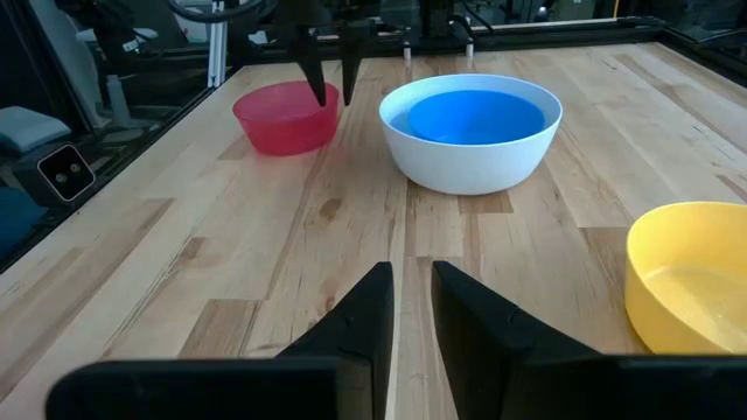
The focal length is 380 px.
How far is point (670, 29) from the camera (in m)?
0.64
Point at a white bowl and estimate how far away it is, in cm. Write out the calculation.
Position in the image: (467, 165)
Edge pixels: (384, 134), (556, 134)
Size in the image = 556 - 384 = 172 px
Physical size ~ 14.1 cm
Distance from the camera = focal length * physical size / size in the image = 380 * 14.1 / 172 = 31.2 cm
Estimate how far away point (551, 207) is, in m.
0.32
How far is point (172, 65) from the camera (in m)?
0.75
